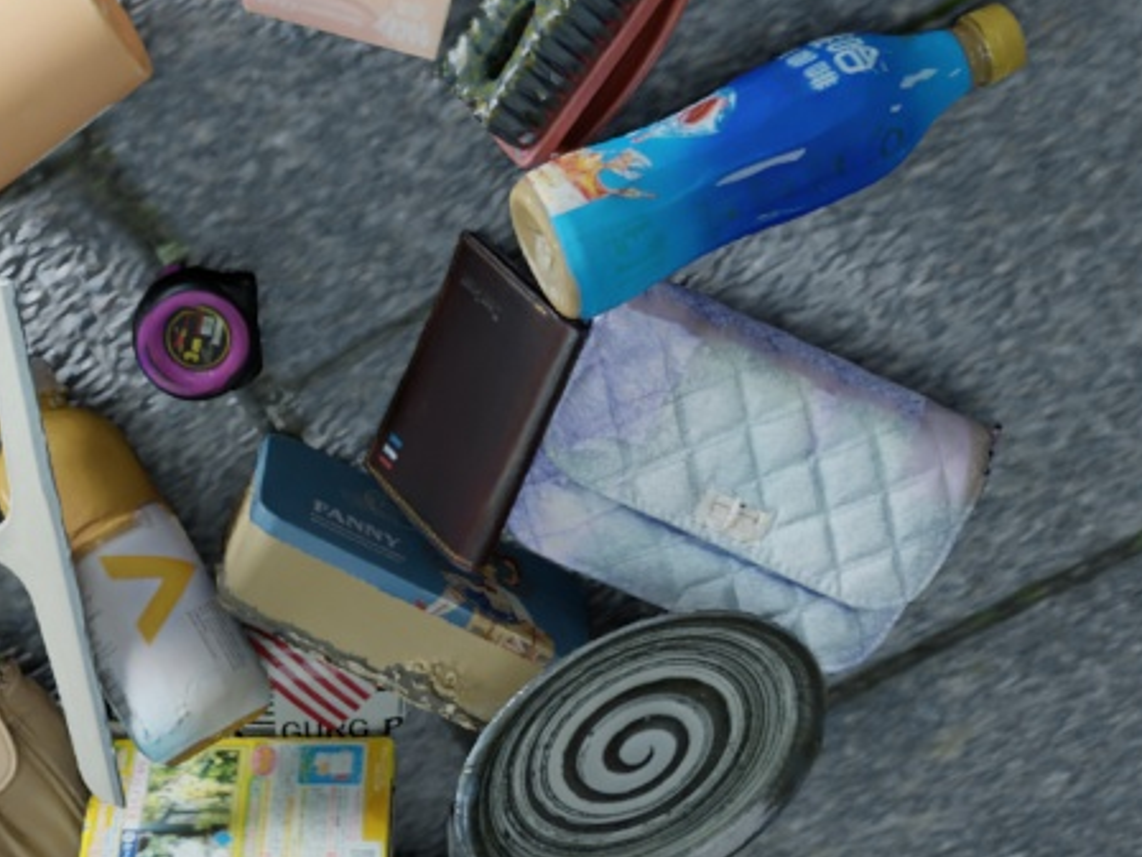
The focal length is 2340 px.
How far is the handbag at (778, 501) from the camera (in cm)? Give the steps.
Edges: (560, 400), (943, 565)
True span: about 18.4 cm
Span in pixels = sqrt((943 - 560)^2 + (565 - 400)^2) = 417 px
Distance from the camera = focal length * true span / span in pixels = 2340 * 18.4 / 417 = 103.3 cm
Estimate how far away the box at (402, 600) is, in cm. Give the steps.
Edges: (251, 477), (586, 640)
True span: about 16.8 cm
Span in pixels = sqrt((586 - 251)^2 + (640 - 477)^2) = 373 px
Distance from the camera = focal length * true span / span in pixels = 2340 * 16.8 / 373 = 105.4 cm
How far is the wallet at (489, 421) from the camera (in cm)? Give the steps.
Edges: (528, 272), (420, 528)
True span: about 12.1 cm
Span in pixels = sqrt((528 - 420)^2 + (528 - 272)^2) = 278 px
Distance from the camera = focal length * true span / span in pixels = 2340 * 12.1 / 278 = 101.8 cm
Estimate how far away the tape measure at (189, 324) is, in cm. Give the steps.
Edges: (197, 265), (197, 401)
True span: about 6.0 cm
Span in pixels = 401 - 265 = 136 px
Distance from the camera = focal length * true span / span in pixels = 2340 * 6.0 / 136 = 103.2 cm
